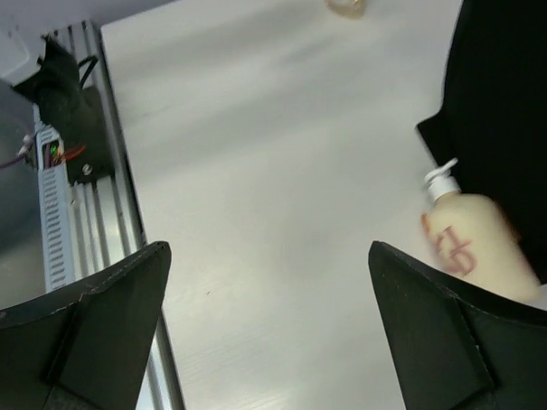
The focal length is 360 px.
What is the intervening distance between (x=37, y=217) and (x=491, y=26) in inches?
24.31

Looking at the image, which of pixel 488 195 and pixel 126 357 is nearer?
pixel 126 357

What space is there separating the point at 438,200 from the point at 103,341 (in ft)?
1.318

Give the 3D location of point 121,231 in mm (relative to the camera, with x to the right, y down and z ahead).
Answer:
(-214, 37, 496)

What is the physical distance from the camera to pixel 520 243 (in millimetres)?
369

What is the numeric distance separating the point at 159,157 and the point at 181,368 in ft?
1.006

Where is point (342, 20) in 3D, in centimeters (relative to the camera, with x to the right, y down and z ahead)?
(12.7, -34.1, 64.8)

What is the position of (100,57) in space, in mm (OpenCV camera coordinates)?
(-336, -288, 680)

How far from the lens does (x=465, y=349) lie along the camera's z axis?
7.7 cm

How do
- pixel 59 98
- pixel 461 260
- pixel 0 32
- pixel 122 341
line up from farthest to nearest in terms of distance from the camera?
pixel 59 98 > pixel 0 32 > pixel 461 260 > pixel 122 341

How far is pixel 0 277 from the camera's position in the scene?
1.592ft

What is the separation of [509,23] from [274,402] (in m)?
0.428

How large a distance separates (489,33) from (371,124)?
0.698 feet

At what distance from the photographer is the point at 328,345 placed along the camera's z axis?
1.302 ft

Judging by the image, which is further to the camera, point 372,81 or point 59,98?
point 372,81

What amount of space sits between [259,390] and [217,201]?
0.245m

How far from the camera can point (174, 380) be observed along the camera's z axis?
0.401 m

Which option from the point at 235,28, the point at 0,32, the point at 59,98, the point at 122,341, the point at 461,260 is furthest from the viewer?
the point at 235,28

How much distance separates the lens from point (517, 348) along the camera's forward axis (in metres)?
0.061

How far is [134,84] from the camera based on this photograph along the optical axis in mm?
632

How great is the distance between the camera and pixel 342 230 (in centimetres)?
45.8

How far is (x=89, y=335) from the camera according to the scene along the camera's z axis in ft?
0.279

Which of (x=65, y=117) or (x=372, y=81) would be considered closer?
(x=65, y=117)
